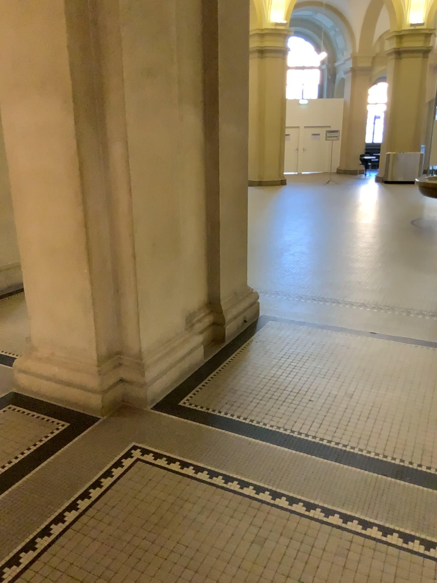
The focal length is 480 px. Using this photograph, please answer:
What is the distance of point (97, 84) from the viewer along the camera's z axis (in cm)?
247

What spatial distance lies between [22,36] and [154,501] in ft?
7.69

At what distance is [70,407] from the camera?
113 inches

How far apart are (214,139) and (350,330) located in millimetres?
1883

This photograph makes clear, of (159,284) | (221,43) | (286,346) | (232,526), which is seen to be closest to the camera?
(232,526)

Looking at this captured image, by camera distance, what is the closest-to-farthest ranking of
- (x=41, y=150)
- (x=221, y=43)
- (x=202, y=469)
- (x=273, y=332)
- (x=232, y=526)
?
(x=232, y=526)
(x=202, y=469)
(x=41, y=150)
(x=221, y=43)
(x=273, y=332)

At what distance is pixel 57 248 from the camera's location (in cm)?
276

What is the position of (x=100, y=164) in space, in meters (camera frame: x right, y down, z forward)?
(-0.63, -0.65, 2.59)

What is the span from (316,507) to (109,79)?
2.28 meters

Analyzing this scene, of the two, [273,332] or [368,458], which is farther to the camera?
[273,332]

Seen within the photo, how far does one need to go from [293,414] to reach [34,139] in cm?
211

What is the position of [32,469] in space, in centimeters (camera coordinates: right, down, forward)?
(-90, 89, 233)

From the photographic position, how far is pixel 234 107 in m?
3.53

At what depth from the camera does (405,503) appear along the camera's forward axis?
209cm

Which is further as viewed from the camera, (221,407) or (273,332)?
(273,332)

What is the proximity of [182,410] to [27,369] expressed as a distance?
1.03 metres

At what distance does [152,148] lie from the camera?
9.10 ft

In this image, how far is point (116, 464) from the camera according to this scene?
237cm

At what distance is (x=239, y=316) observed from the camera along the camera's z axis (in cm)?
392

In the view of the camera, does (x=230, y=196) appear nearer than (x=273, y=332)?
Yes

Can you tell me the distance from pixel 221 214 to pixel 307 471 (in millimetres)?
2039

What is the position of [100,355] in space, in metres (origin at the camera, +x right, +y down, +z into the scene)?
(-0.69, 0.41, 2.81)

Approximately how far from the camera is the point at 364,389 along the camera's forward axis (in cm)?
304
